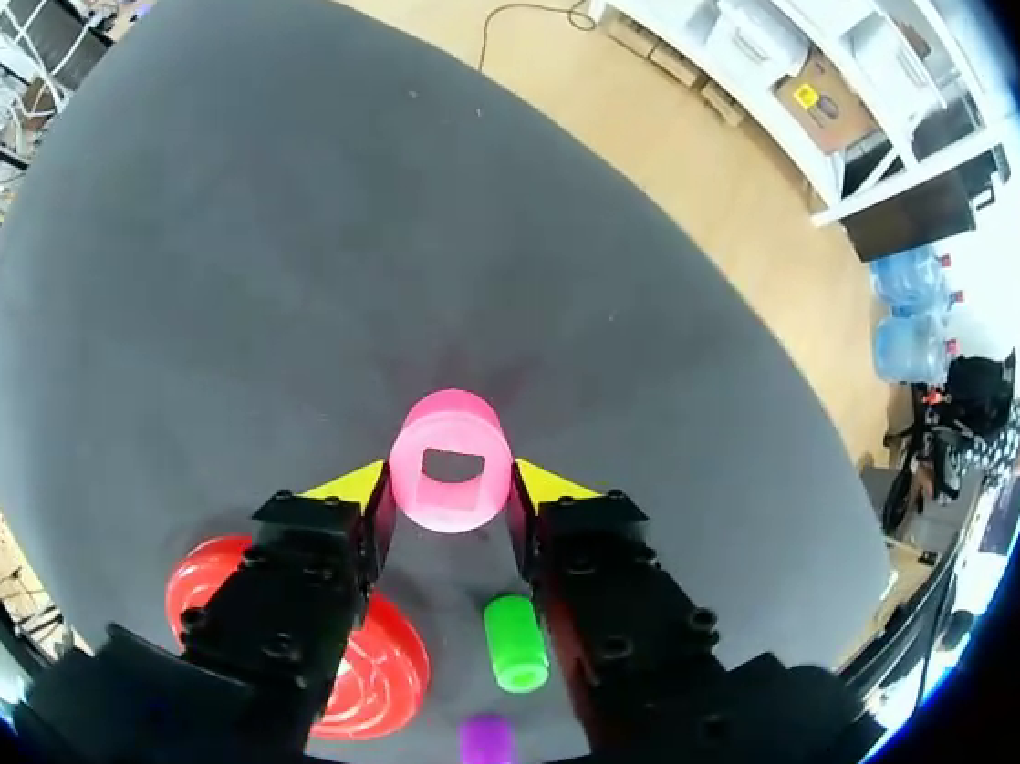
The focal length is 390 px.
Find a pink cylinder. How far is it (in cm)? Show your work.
Pixel: (455, 422)
Endpoints: (389, 460), (511, 460)
Apparent size = 511 - 389 = 122 px
Physical size ≈ 3.6 cm
Distance from the camera = focal length * physical size / apparent size = 390 * 3.6 / 122 = 11.5 cm
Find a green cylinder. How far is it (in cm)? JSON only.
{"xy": [515, 644], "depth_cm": 12.9}
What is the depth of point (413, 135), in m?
0.18
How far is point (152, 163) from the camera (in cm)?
17.8
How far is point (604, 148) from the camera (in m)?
0.95
